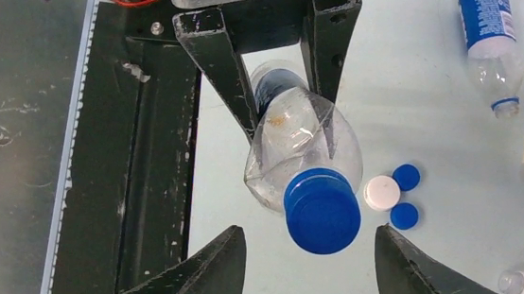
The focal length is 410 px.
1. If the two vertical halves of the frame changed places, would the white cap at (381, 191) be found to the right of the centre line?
no
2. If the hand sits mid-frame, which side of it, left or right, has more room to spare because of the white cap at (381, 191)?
left
